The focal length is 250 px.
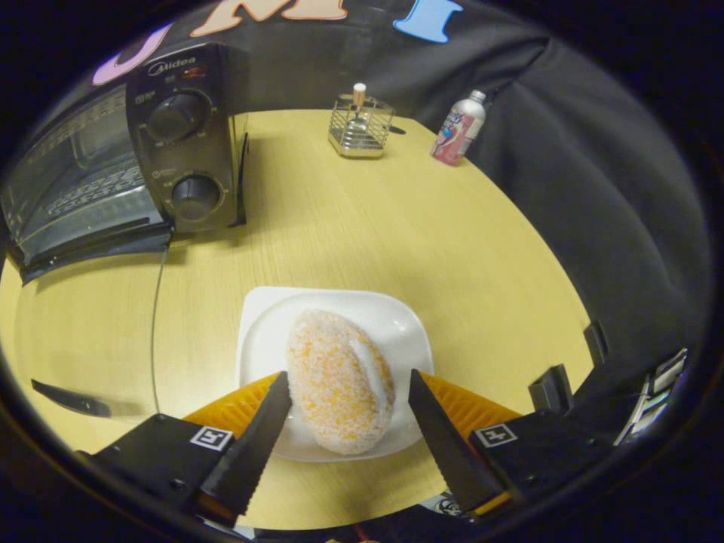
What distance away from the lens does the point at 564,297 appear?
0.914 feet

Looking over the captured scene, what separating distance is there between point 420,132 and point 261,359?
0.584m

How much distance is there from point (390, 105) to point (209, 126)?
0.631 metres

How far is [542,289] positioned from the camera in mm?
271

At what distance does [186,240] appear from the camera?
192 mm

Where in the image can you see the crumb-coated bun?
(338, 389)

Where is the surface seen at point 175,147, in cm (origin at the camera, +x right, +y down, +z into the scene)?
(-11.5, -9.1, 10.0)

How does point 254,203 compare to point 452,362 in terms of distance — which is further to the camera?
point 254,203

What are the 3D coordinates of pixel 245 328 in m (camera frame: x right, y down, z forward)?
(-0.083, 0.046, 0.158)

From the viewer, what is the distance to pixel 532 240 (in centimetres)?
32.7

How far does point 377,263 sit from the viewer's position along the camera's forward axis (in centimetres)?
22.6

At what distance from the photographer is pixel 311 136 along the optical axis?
0.356 metres

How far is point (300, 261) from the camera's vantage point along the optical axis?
20.9 centimetres

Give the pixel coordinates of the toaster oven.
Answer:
[123,158]

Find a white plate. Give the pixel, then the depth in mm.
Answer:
(394, 320), 187 mm

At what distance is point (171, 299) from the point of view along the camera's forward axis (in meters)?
0.158

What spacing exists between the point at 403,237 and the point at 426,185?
13.3 cm

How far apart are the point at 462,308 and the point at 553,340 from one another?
157 mm

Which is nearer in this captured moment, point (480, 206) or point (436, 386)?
point (436, 386)

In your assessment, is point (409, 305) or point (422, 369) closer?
point (422, 369)
